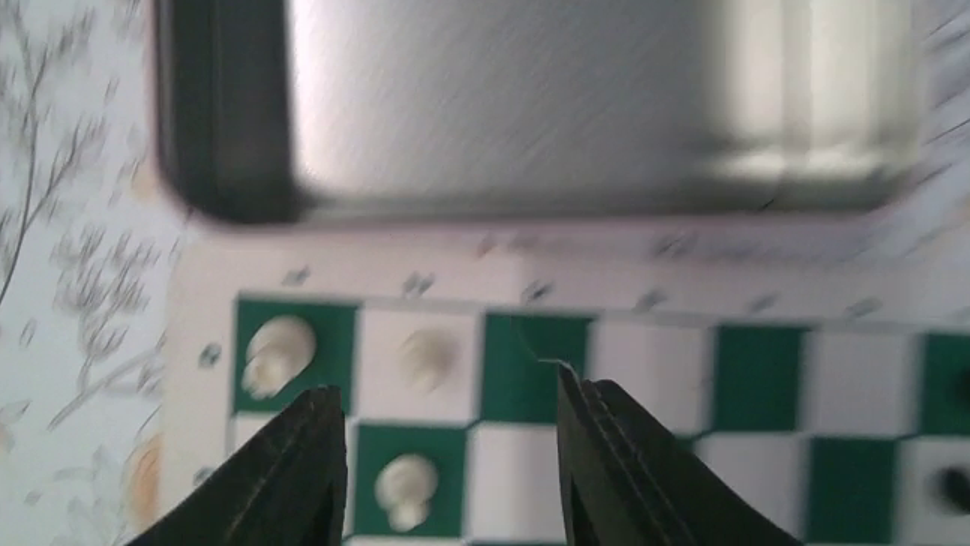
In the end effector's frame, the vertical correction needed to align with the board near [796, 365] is 2.8 inches down.
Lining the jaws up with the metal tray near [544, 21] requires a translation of 0.9 inches right and 1.3 inches up.
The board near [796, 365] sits 6.3 inches from the gripper's fingertips.
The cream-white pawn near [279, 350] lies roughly 4.0 inches from the fingertips.
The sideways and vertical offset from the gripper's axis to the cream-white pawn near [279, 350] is 2.1 inches left and 1.8 inches down.
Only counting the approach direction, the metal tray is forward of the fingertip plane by 5.1 inches.
